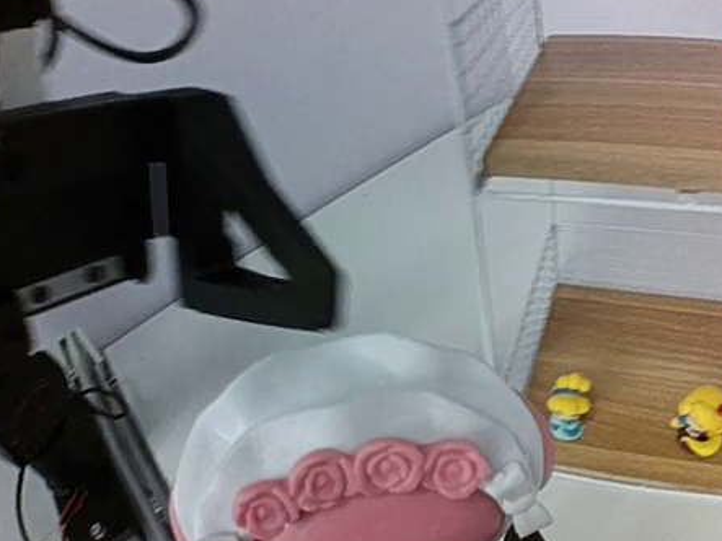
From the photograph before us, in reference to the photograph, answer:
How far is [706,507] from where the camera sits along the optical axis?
31.6cm

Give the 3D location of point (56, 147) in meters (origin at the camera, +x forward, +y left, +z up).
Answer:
(0.128, 0.078, 0.031)

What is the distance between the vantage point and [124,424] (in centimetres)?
51.3

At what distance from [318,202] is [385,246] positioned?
155 millimetres

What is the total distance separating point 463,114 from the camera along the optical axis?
22.5 centimetres

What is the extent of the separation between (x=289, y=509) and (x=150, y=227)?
0.13 meters

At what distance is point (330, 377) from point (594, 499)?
0.36m

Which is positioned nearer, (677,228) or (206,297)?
(206,297)

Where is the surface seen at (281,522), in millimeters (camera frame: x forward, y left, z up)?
(61, 10, -29)

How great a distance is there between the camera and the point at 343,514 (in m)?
0.06

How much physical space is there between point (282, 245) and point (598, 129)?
19.0cm

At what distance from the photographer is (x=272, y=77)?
633mm

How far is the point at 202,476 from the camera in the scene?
0.06m

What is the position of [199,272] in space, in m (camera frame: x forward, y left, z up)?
(0.161, 0.047, -0.001)

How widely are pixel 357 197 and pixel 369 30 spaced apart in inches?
8.79

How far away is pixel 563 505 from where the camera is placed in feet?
1.17

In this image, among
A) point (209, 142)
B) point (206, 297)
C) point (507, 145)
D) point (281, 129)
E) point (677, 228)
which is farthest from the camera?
point (281, 129)

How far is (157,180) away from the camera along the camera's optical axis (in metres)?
0.16

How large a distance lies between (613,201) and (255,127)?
50.5cm

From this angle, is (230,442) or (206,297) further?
(206,297)

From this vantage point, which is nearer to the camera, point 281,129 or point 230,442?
point 230,442

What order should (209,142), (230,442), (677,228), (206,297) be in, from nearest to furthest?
(230,442)
(209,142)
(206,297)
(677,228)

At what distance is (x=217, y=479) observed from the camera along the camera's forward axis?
6.1cm
